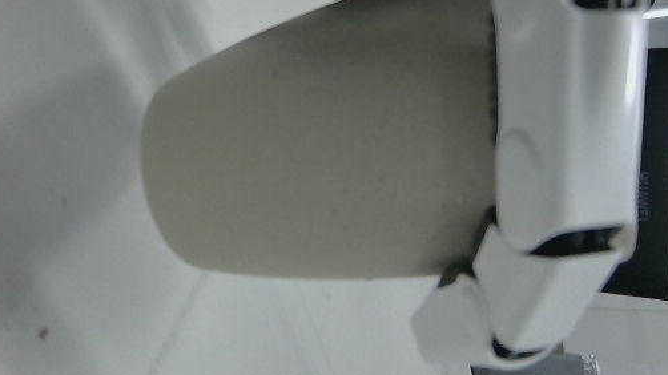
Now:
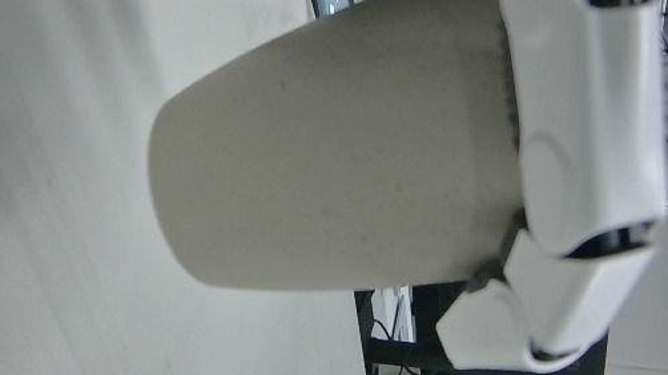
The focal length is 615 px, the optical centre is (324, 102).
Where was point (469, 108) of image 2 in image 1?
moved
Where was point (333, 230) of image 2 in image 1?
moved
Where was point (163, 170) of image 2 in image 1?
moved
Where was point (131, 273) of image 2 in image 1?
[218, 41]
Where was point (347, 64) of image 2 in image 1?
moved
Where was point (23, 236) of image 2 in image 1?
out of view
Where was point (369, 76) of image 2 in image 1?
moved
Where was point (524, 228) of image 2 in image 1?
on the gripper
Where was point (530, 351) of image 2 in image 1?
on the gripper
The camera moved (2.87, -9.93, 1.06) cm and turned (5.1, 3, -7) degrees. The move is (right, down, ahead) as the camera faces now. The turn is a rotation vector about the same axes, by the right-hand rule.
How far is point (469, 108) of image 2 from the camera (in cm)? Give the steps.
Same point in image 1: it moved, so can't triangulate
Depth by eye ≈ 10.4 cm
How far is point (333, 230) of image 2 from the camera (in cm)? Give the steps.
Same point in image 1: it moved, so can't triangulate
Depth by eye ≈ 11.8 cm
